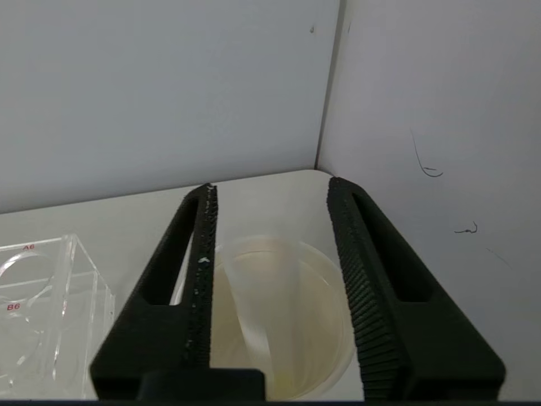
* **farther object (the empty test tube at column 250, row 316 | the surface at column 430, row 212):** The surface at column 430, row 212
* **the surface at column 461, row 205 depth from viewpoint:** 18.2 cm
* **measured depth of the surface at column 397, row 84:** 21.8 cm
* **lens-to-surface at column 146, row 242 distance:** 28.6 cm
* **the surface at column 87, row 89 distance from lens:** 25.6 cm
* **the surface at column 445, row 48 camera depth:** 17.4 cm
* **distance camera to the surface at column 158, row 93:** 27.3 cm
